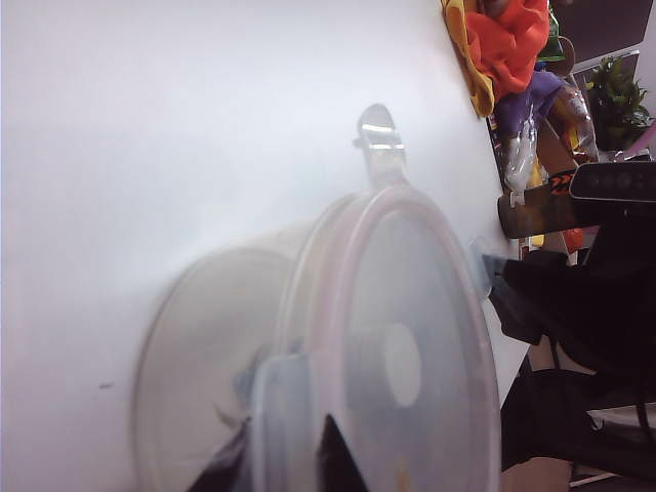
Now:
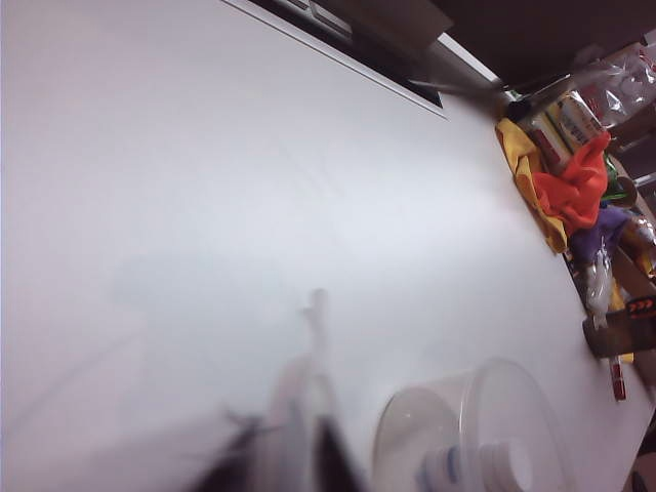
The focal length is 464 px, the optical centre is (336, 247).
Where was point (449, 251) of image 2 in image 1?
[342, 67]
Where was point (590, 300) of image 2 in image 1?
[509, 176]
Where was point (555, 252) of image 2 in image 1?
[478, 115]
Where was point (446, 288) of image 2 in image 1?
[330, 115]
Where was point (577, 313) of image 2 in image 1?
[493, 189]
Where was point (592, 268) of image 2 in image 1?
[517, 139]
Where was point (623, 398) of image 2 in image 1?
hidden
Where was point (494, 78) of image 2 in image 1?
out of view
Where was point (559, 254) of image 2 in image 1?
[483, 119]
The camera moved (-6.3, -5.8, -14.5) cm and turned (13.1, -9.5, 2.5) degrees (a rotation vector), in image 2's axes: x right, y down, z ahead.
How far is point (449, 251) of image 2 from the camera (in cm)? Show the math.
Same point in image 1: (342, 67)
Lens distortion: small
Without the rotation = (342, 67) rotated by (-13.1, 9.5, -2.5) degrees = (412, 178)
Parallax in y = 178 - 251 = -73 px
Pixels from centre = 178 - 247 = -69 px
Depth = (focal length * move down - pixels from centre * move ahead) / parallax = (464 * (-5.8) - (-69) * (-14.5)) / (-73) = (-2691.2 - 1000.5) / (-73) = -3691.7 / (-73) = 50.6 cm
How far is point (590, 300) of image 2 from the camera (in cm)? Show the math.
Same point in image 1: (509, 176)
Lens distortion: small
Without the rotation = (509, 176) rotated by (-13.1, 9.5, -2.5) degrees = (600, 272)
Parallax in y = 272 - 300 = -28 px
Pixels from centre = 272 - 247 = 25 px
Depth = (focal length * move down - pixels from centre * move ahead) / parallax = (464 * (-5.8) - 25 * (-14.5)) / (-28) = (-2691.2 - (-362.5)) / (-28) = -2328.7 / (-28) = 83.2 cm
